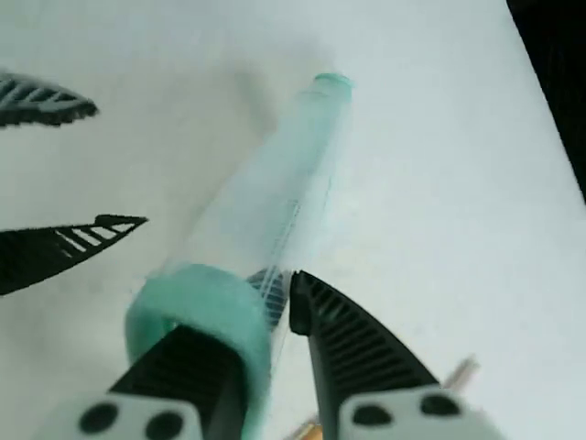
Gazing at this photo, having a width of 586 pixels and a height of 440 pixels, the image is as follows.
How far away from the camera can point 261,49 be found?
1.003 feet

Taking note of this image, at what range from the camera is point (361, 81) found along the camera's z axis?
327 mm

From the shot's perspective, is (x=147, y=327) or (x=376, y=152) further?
(x=376, y=152)

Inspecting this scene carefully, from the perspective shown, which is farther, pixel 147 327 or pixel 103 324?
pixel 103 324

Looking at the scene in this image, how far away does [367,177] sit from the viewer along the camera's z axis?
0.329 metres

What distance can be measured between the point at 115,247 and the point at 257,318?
205 millimetres

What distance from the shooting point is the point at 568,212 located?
0.386m

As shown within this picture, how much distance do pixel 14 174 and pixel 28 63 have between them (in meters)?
0.071

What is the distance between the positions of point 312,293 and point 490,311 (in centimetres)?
29.8

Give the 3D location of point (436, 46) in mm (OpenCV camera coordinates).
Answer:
(112, -145, 346)

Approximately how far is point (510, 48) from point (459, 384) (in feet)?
0.973

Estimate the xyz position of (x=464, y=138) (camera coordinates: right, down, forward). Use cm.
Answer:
(13.9, -6.9, 35.3)

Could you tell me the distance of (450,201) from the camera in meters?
0.350

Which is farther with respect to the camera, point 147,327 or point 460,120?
point 460,120

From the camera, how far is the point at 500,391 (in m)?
0.366

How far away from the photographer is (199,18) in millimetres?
294

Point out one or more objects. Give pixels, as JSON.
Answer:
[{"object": "pouch", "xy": [276, 174]}]

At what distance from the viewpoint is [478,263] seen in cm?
35.8
